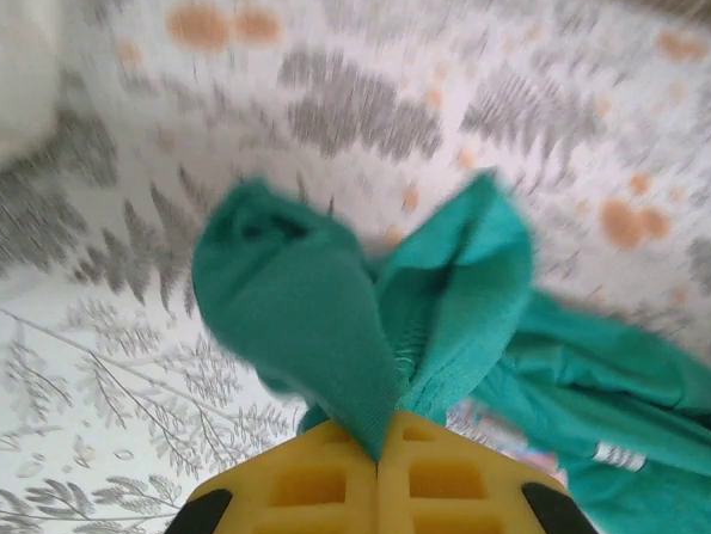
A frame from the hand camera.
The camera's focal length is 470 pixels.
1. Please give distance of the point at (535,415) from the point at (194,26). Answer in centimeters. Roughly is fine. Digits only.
35
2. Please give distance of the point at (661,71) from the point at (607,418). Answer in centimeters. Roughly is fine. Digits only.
39
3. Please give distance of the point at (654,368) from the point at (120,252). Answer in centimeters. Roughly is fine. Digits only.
35
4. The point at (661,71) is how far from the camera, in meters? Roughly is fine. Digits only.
0.48
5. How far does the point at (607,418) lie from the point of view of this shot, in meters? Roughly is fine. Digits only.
0.29
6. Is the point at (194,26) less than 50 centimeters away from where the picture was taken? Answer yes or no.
yes
